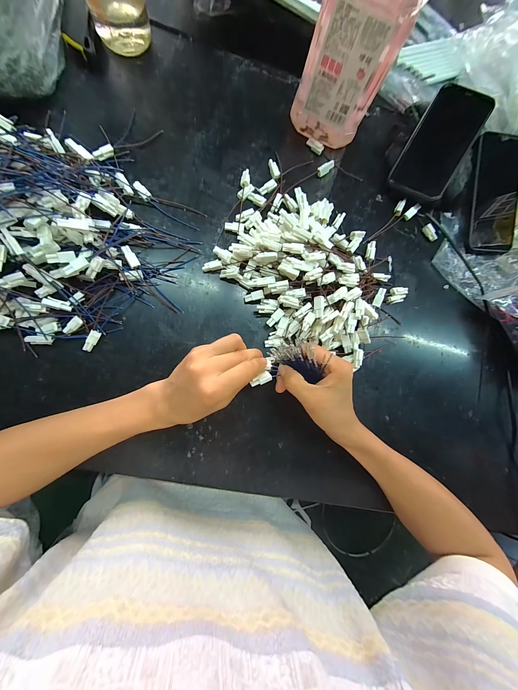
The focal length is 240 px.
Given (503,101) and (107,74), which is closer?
(107,74)

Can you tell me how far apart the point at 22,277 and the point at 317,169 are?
0.382m

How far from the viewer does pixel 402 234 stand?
14.32 inches

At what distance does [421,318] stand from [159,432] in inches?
15.47

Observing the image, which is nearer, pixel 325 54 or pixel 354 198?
pixel 325 54

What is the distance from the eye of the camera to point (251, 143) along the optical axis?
1.116ft

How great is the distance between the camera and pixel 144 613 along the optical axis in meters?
0.166

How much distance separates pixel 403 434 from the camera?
33.4 centimetres

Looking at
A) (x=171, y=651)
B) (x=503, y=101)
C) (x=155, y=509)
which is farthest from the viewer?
(x=503, y=101)

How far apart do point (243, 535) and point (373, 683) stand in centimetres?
13.5

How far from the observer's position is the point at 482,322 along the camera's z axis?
0.367m

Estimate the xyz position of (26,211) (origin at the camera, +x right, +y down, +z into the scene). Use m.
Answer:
(-0.224, -0.129, 0.233)

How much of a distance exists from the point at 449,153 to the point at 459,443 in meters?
0.410

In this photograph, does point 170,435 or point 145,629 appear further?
point 170,435

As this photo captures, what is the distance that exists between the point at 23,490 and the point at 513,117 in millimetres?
772

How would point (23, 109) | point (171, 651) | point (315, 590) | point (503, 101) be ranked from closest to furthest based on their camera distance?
point (171, 651), point (315, 590), point (23, 109), point (503, 101)

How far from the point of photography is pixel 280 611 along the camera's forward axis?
0.181 metres

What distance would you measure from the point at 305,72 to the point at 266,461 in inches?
18.55

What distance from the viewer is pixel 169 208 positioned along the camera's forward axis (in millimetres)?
312

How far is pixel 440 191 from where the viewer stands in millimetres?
338

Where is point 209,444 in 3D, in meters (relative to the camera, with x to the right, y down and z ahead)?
(-0.060, 0.122, 0.295)

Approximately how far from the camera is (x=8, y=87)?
271mm

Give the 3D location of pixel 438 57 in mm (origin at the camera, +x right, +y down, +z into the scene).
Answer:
(281, -450, 379)
